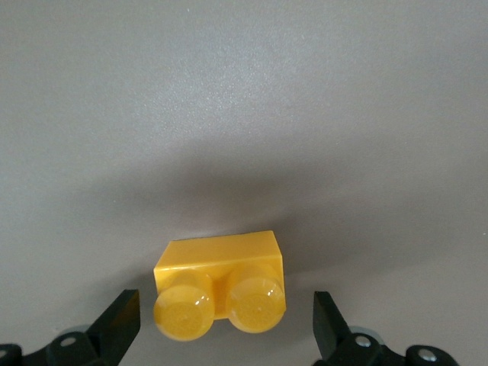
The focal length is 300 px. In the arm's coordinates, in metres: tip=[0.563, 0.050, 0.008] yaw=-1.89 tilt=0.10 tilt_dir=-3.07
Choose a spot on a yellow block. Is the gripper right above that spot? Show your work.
Yellow block: pixel (221, 286)
Where the gripper would land: (227, 298)
Error right in the image ≈ -0.002 m
Error up in the image ≈ 0.020 m
Image right, in the arm's axes = (cos(yaw), sin(yaw)) = (cos(-1.89), sin(-1.89)) = (-0.314, -0.949)
Image up, in the arm's axes = (-sin(yaw), cos(yaw)) = (0.949, -0.314)
Move = error right × image right + error up × image up = -0.002 × (-0.314, -0.949) + 0.020 × (0.949, -0.314) = (0.020, -0.004) m
Goal = tip + move = (0.563, 0.050) + (0.020, -0.004) = (0.583, 0.046) m
Length of the move = √(0.020² + (-0.004)²) = 0.02040 m
Lined up (within 0.02 m)? 0.02040 ≥ 0.02, so no
